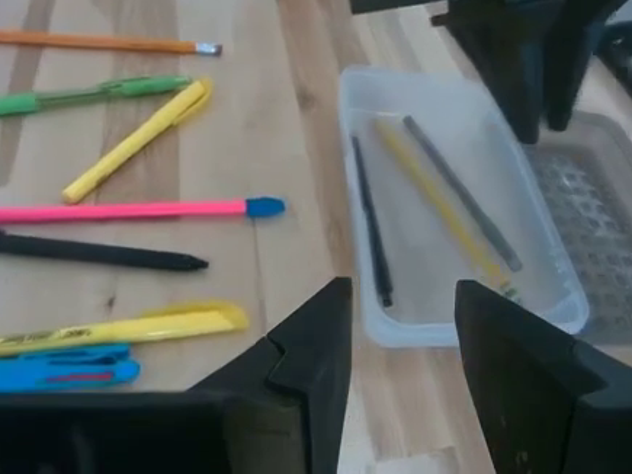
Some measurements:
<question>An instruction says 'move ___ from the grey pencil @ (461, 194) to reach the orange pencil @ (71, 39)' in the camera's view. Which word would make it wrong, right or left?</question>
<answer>Right</answer>
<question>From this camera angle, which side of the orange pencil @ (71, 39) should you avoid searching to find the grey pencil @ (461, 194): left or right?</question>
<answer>Left</answer>
